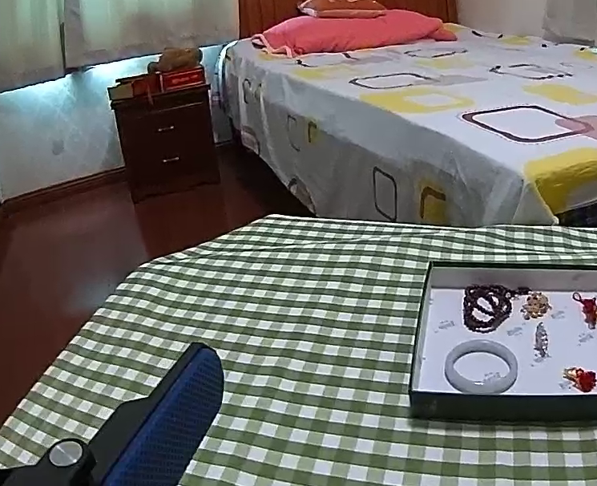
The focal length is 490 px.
distance camera to the spot at pixel 441,352: 0.470 m.
further back: the spot at pixel 82,405 or the spot at pixel 302,273: The spot at pixel 302,273.
estimated depth of the spot at pixel 381,397: 0.432 m.
